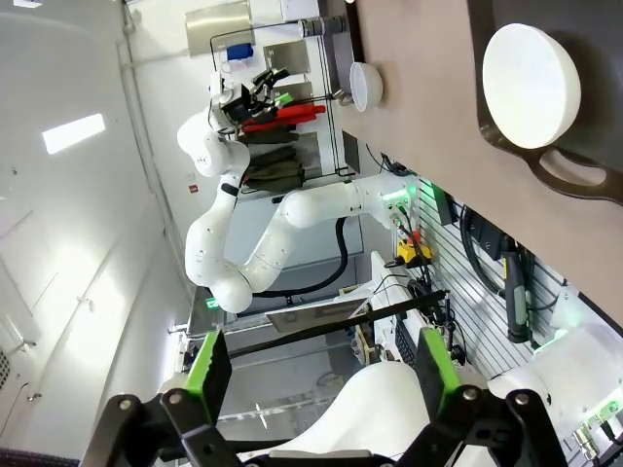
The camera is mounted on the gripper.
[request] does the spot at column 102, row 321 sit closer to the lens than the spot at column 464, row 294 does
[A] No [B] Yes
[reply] A
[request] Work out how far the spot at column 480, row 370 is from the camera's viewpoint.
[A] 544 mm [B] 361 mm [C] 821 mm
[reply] C
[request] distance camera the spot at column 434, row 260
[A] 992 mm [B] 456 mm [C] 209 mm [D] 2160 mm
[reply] A
